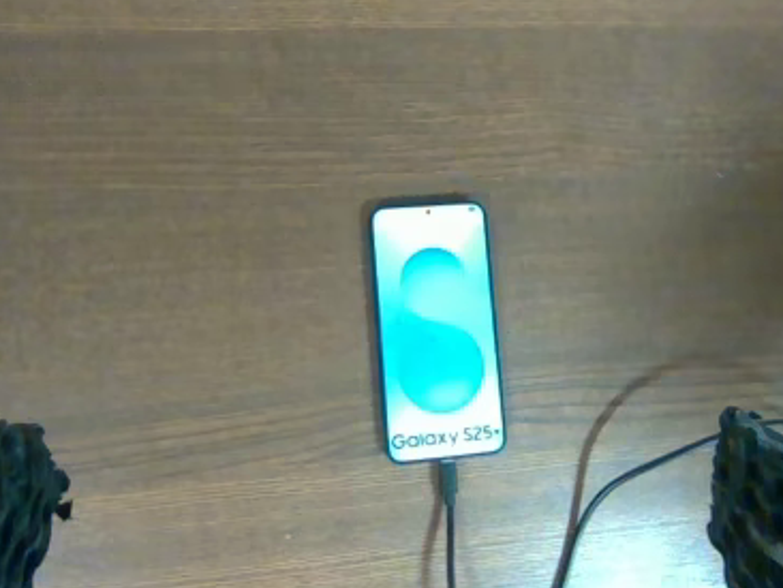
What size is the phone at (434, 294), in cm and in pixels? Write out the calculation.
Physical span ≈ 15.7 cm
Edges: (428, 205), (446, 456)
Span in the image = √((446 - 428)² + (456 - 205)²) = 252 px
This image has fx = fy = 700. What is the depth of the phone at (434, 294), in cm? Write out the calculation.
Distance = focal length × physical span / span in the image = 700 × 15.7 / 252 = 43.6 cm
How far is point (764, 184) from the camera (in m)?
0.498
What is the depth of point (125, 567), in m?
0.397
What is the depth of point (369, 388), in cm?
43.3
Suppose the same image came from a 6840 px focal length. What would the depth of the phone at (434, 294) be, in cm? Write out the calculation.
Distance = focal length × physical span / span in the image = 6840 × 15.7 / 252 = 426.1 cm
